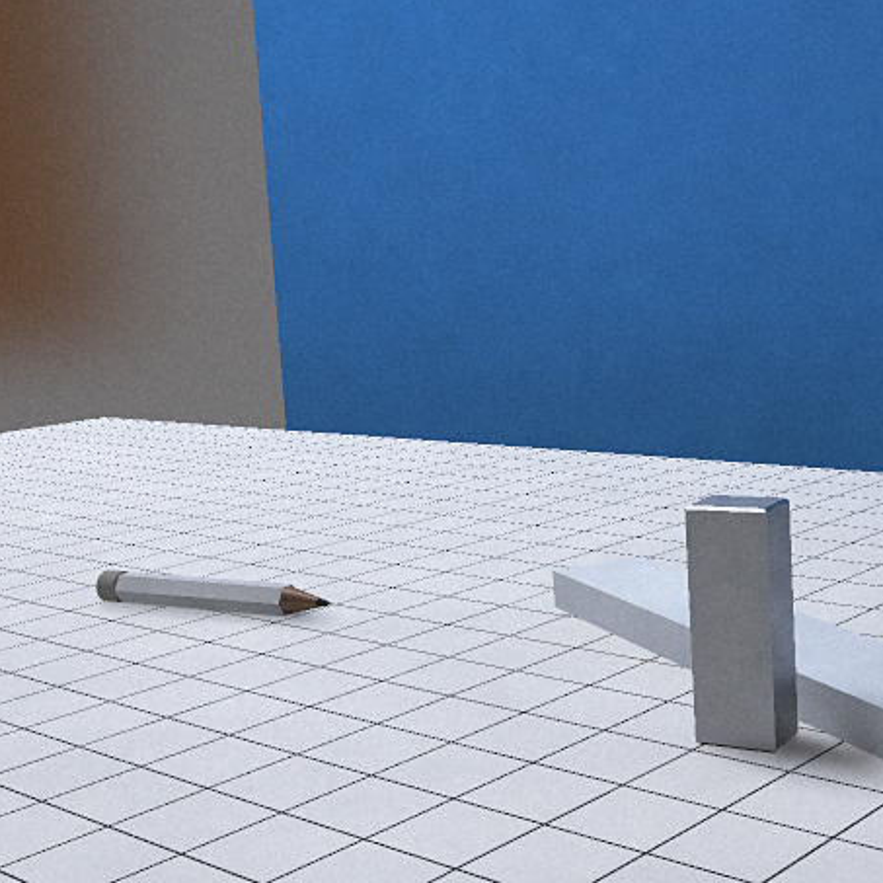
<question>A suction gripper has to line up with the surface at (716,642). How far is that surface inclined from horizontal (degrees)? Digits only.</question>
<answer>90</answer>
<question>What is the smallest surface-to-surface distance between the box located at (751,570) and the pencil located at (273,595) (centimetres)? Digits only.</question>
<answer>16.6</answer>
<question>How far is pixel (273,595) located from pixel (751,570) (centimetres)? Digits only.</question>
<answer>20.5</answer>
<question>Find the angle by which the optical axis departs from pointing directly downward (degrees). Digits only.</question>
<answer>82</answer>
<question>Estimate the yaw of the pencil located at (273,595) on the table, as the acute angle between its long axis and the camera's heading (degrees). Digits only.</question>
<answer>58</answer>
